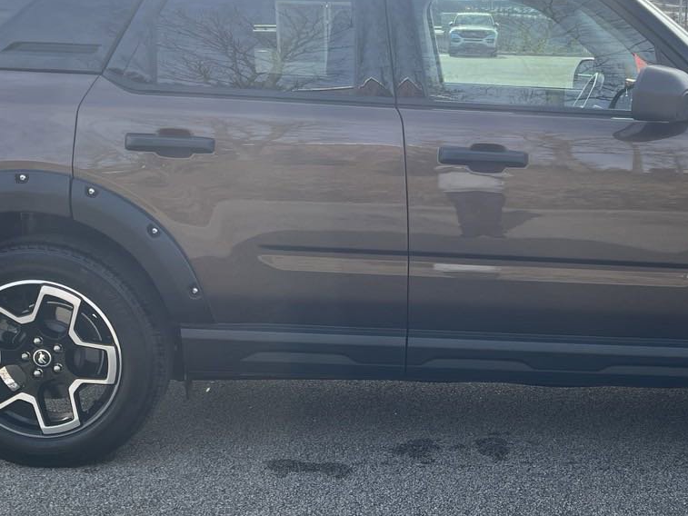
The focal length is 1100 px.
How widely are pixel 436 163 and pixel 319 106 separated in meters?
0.46

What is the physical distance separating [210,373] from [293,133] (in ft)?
3.11

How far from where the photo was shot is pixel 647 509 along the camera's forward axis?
11.9 ft

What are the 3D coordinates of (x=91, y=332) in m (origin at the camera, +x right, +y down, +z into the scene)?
(-0.89, 0.26, 4.03)

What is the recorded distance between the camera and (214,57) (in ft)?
12.9

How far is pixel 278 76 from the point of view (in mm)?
3901

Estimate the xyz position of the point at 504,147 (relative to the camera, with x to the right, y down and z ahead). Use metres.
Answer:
(0.54, -0.38, 3.70)

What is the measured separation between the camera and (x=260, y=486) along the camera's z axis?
12.8 ft

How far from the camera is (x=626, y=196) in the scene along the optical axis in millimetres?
3664

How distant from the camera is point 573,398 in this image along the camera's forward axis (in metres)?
4.78

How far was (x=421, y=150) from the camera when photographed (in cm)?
373

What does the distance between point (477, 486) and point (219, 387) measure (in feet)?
5.11

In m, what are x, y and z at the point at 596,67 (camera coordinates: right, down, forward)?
(0.88, -0.67, 3.79)

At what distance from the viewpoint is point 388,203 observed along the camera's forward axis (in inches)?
148

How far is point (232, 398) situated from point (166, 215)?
1.21 m

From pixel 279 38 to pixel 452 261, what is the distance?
3.23 ft

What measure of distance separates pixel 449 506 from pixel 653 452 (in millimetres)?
941

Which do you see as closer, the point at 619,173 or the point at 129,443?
the point at 619,173

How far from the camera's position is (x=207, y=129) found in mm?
3847
